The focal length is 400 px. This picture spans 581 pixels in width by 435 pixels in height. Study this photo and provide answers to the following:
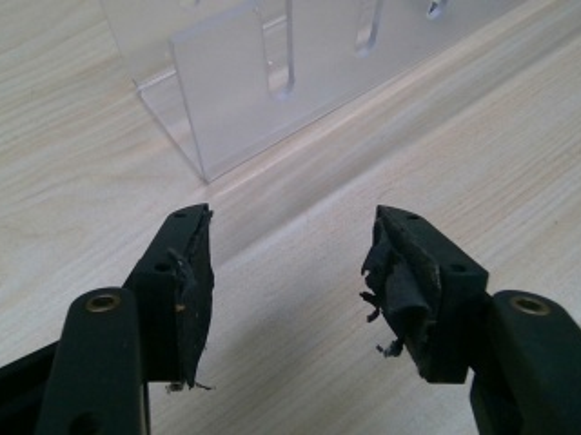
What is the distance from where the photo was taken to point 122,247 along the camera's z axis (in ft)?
0.476

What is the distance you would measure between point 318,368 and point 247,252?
0.155 feet

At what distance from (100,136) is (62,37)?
0.077 metres

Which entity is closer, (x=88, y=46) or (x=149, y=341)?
(x=149, y=341)

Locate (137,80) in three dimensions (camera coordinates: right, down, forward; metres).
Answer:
(-0.071, -0.064, 0.177)

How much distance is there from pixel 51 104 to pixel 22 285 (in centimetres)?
9.0

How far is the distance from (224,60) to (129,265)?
3.17 inches

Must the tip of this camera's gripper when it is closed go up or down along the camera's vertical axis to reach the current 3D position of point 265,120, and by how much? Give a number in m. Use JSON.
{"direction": "up", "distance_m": 0.045}

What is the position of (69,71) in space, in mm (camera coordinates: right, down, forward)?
(-110, -73, 187)

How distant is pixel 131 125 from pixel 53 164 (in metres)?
0.037

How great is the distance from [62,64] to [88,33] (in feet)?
0.081

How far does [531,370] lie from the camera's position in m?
0.057

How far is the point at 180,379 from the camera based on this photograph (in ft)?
0.243

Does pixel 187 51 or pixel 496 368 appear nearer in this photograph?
pixel 496 368

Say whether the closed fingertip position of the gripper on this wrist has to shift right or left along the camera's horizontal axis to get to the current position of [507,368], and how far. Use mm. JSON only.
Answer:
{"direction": "right", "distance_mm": 33}

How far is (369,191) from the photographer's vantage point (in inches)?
6.37

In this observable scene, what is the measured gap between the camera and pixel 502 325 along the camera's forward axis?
67 millimetres

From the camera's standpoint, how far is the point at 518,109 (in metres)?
0.186

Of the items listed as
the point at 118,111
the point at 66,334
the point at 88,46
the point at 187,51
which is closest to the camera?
the point at 66,334

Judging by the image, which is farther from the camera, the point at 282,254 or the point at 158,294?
the point at 282,254

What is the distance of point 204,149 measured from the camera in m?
0.139

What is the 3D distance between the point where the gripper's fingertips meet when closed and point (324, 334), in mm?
39

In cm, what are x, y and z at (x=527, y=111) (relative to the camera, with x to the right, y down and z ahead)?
(10.6, -4.8, 18.5)

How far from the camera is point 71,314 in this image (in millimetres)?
63

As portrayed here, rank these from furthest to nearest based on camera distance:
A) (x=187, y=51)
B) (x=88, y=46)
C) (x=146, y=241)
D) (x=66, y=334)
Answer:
(x=88, y=46) > (x=146, y=241) > (x=187, y=51) > (x=66, y=334)

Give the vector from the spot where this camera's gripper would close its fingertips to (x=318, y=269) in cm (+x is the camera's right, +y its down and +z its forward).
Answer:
(0.9, 1.1, 3.1)

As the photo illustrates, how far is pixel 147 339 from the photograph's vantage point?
7.2 centimetres
